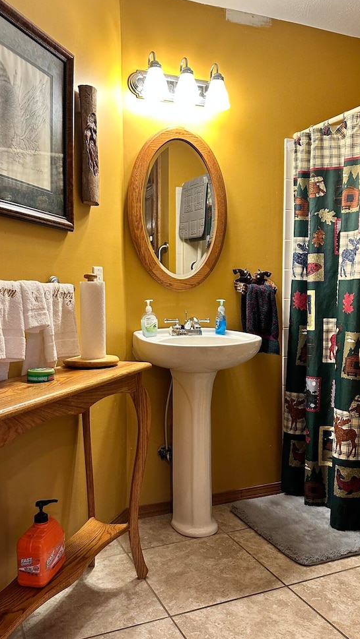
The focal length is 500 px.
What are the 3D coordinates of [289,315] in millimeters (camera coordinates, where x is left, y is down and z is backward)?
(-555, -20, -2565)

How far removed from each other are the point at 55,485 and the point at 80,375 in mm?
480

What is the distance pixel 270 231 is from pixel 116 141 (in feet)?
2.92

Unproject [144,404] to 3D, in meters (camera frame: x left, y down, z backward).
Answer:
(0.13, 0.32, -1.86)

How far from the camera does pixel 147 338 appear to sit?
7.02ft

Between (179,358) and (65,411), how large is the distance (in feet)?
1.99

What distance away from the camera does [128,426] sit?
232 cm

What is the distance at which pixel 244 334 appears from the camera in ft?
7.55

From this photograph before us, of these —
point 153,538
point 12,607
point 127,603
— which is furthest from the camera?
point 153,538

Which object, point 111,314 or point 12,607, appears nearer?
point 12,607

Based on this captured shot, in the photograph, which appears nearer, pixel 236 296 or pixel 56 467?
pixel 56 467

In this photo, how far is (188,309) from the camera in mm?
2400

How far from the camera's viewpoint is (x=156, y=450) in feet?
7.82

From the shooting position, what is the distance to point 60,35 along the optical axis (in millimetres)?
1794

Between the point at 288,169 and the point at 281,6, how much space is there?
2.46 ft

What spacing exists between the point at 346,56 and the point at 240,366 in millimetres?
1746

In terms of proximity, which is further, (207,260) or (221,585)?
(207,260)

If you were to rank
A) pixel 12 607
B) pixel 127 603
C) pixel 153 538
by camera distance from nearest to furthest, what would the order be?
pixel 12 607
pixel 127 603
pixel 153 538

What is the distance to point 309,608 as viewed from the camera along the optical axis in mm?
1689

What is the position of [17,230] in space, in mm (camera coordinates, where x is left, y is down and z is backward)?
(514, -282, -1582)

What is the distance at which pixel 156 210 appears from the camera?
7.56ft

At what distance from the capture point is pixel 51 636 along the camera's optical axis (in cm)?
154

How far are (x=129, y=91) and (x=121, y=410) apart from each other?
1429 mm
